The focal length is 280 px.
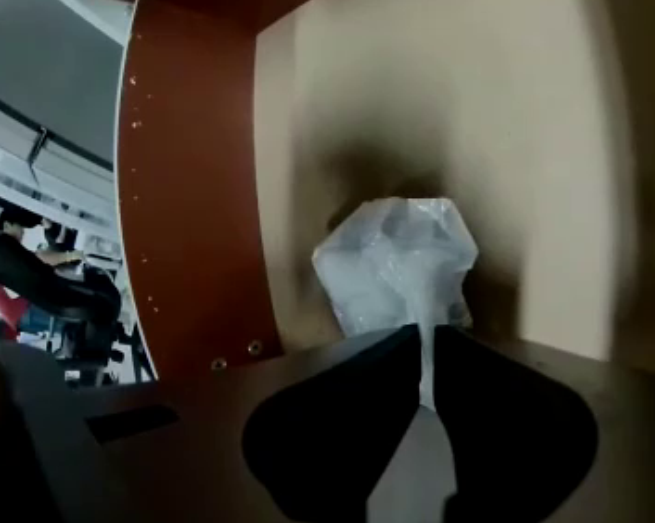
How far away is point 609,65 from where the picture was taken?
0.174ft

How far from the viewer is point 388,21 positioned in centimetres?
11.7

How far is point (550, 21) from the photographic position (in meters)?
0.06

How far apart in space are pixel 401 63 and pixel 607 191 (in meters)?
0.12

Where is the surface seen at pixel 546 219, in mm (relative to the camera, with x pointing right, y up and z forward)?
(94, 14, 96)

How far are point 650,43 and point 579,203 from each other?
7.8 centimetres

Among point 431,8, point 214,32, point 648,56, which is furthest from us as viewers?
point 214,32

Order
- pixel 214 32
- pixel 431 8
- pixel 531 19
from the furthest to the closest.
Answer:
pixel 214 32, pixel 431 8, pixel 531 19

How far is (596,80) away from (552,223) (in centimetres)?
6.7

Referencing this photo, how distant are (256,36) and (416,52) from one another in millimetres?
170

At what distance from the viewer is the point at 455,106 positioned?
108 millimetres

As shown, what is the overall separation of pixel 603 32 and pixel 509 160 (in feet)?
0.24

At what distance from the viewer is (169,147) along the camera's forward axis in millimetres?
189

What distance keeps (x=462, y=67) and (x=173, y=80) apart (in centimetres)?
19.8

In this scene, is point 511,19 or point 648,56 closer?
point 648,56

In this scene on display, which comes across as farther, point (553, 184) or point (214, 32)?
point (214, 32)

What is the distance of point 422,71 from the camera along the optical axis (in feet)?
0.37

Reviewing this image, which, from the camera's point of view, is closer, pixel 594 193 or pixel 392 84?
pixel 594 193

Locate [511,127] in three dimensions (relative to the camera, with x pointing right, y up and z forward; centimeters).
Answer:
(7.9, 5.7, 9.3)

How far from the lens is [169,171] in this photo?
0.19 m

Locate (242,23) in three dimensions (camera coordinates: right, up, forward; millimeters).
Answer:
(-87, 187, 186)

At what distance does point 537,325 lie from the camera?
11.5cm

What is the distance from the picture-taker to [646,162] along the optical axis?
5.7 cm
